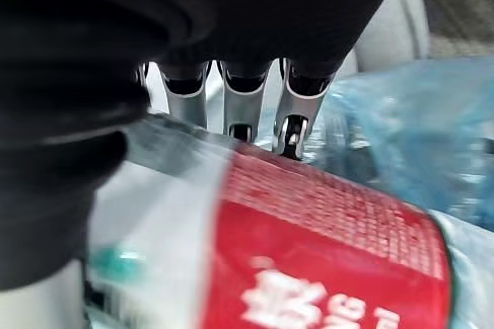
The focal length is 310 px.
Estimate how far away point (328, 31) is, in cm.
7.3
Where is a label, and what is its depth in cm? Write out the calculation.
Location: (330, 297)
Edges: (212, 261), (449, 312)
Apparent span = √((449 − 212)² + (312 − 261)²) = 242 px
Physical span ≈ 6.6 cm
Distance from the camera = focal length × physical span ÷ apparent span = 310 × 6.6 ÷ 242 = 8.5 cm
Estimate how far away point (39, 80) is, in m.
0.045
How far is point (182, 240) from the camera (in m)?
0.080
